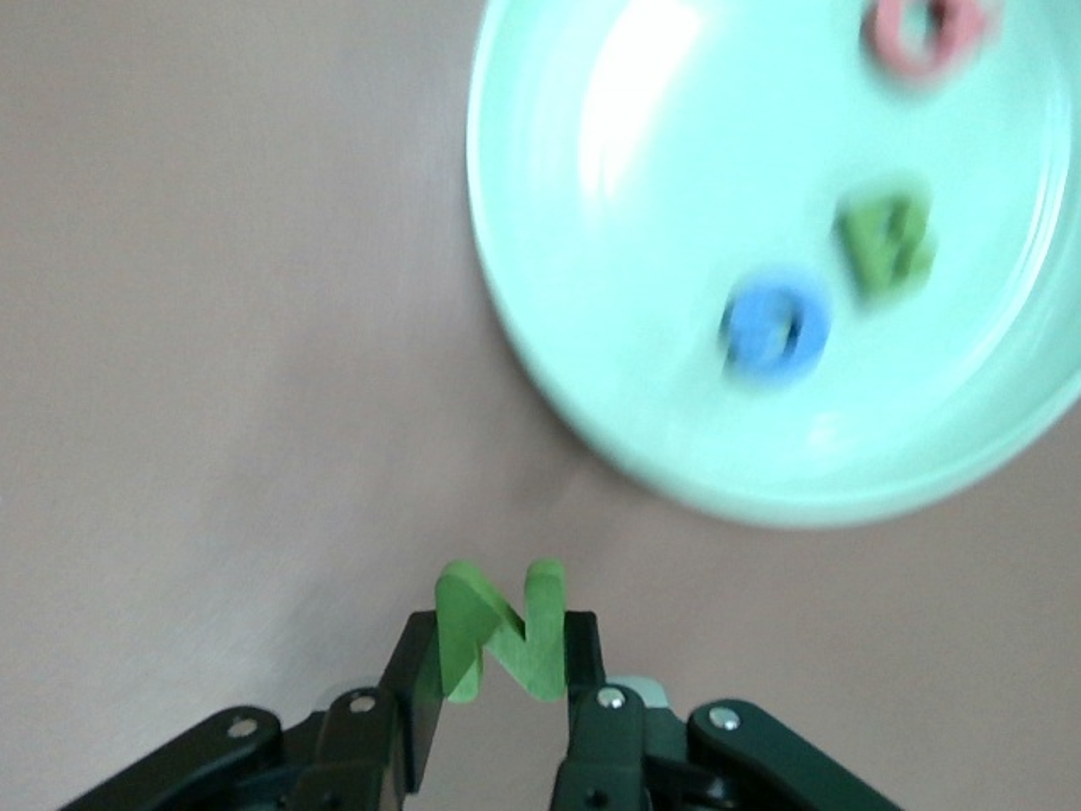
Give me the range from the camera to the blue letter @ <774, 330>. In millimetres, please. 196 millimetres.
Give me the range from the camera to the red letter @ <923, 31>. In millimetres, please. 189 millimetres.
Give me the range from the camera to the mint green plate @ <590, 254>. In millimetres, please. 195 millimetres.
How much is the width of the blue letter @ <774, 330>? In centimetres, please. 3.2 centimetres.
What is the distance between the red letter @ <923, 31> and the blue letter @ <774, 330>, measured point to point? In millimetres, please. 97 millimetres.
